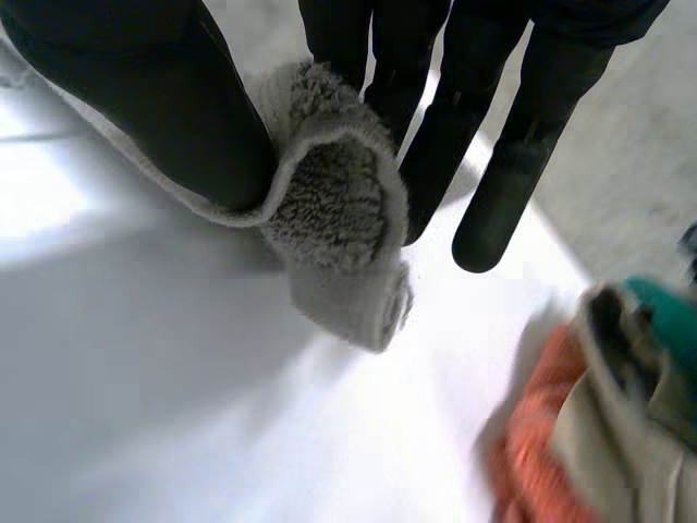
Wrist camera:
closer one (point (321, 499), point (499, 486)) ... point (321, 499)
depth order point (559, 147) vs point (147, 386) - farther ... point (559, 147)
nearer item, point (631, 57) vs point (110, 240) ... point (110, 240)
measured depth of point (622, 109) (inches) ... 19
